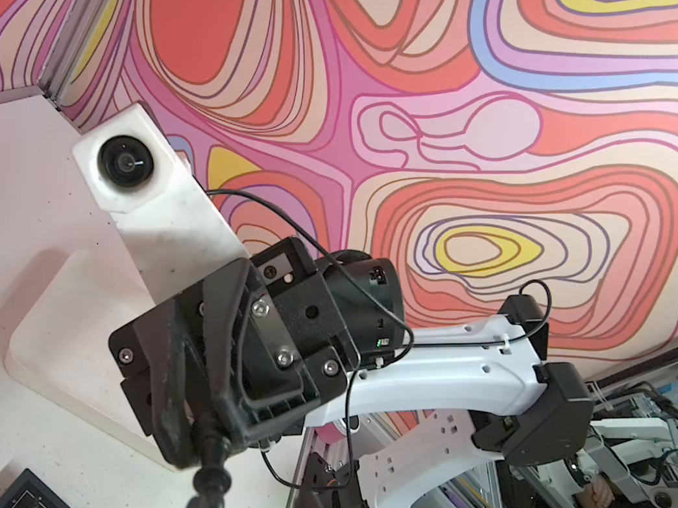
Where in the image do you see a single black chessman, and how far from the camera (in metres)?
(209,474), 0.101 metres

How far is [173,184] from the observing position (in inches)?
6.81

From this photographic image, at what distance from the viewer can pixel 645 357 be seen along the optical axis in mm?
800

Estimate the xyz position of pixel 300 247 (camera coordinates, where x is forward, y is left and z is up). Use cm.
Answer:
(20.1, 1.9, 0.2)

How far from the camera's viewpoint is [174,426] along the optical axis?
109mm

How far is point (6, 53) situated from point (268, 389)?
28.78 inches

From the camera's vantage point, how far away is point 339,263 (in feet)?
0.883

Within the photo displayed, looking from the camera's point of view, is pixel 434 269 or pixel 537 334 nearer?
pixel 537 334

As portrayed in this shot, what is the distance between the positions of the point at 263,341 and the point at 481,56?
1.953 ft

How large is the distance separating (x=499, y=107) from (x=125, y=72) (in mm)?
600

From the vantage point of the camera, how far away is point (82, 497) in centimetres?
40.4

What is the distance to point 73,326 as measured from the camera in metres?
0.495

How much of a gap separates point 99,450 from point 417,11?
2.173 ft

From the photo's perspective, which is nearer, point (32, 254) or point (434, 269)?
point (32, 254)

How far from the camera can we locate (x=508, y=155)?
69.8 cm

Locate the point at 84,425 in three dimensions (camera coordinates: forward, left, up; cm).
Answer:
(44.3, 29.2, -18.5)

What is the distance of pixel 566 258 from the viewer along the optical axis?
751mm

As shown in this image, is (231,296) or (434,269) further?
(434,269)
